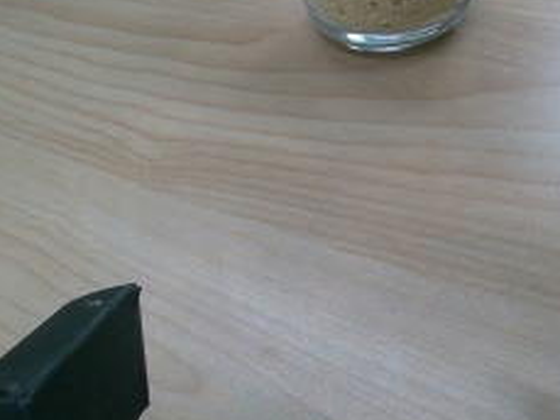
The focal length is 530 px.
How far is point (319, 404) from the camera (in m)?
0.119
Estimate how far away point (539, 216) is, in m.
0.139
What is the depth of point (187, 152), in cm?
16.9
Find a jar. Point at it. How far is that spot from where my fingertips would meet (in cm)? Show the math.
Where the fingertips would meet: at (358, 306), depth: about 11.2 cm
Jar: at (377, 15), depth: about 16.6 cm
Ahead = object depth - fingertip depth = 16.6 - 11.2 = 5.4 cm
Right of the fingertips: about 1.0 cm
Down from the fingertips: about -8.8 cm
Straight-line distance = sqrt(ahead^2 + right^2 + down^2) = sqrt(5.4^2 + 1.0^2 + (-8.8)^2) = 10.4 cm
